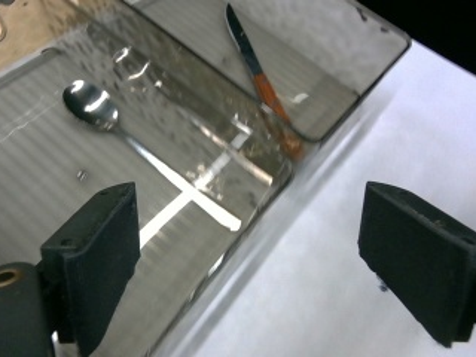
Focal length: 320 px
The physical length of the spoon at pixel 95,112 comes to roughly 5.0 cm.
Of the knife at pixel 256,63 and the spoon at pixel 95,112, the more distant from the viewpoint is the knife.
